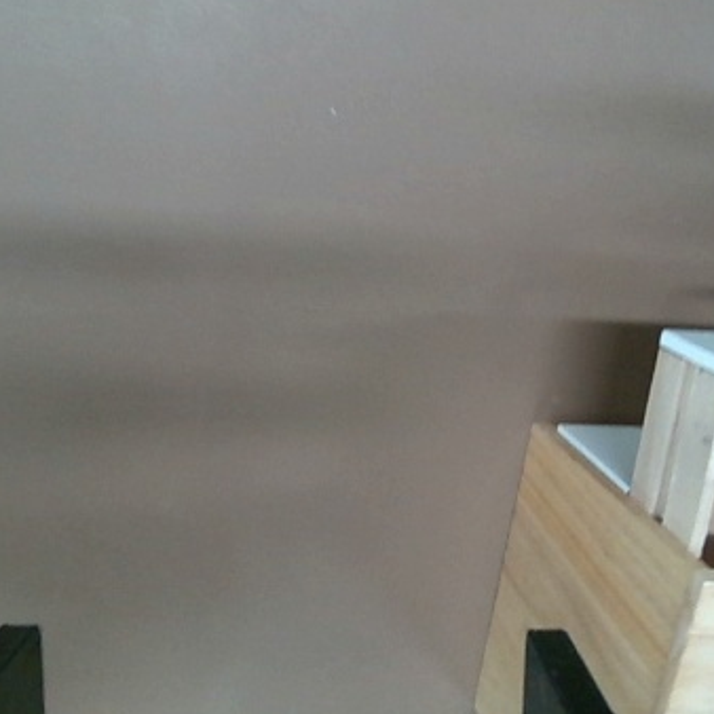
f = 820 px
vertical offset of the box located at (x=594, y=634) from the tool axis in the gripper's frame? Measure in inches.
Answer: It's 5.9 inches down.
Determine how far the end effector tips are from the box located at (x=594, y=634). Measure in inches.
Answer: Close to 15.4 inches.
